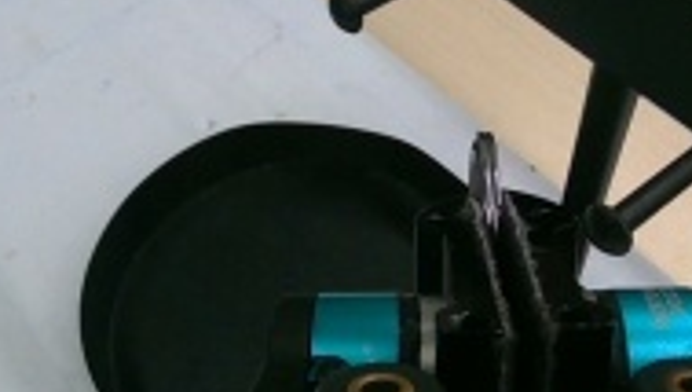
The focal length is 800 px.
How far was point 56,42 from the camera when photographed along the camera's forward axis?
40.9cm

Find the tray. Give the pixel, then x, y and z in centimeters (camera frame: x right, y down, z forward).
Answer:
[177,272], at (-6.8, 3.2, 33.2)

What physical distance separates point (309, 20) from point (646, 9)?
27.8cm

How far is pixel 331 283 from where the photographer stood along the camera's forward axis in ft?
1.069

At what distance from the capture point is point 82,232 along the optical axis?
0.343 metres

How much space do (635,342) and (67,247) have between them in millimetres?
298

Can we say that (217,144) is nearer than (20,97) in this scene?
Yes

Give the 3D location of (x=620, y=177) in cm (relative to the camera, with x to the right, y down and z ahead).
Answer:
(13.0, -0.9, 36.9)

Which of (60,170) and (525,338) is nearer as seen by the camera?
(525,338)

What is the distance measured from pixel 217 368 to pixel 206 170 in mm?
85

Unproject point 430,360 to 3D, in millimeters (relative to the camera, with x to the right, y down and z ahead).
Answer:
(9, 17, 81)

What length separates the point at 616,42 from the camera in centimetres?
15.5

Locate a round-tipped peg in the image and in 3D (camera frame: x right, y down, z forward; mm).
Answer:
[682, 174], at (56, -4, 128)

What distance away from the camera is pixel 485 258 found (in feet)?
0.311

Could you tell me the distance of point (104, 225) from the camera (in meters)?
0.344

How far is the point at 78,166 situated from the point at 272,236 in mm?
95

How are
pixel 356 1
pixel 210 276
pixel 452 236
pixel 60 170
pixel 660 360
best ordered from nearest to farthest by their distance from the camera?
pixel 660 360
pixel 452 236
pixel 356 1
pixel 210 276
pixel 60 170

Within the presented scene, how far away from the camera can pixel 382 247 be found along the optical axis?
33.4 centimetres

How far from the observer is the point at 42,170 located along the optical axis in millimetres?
364
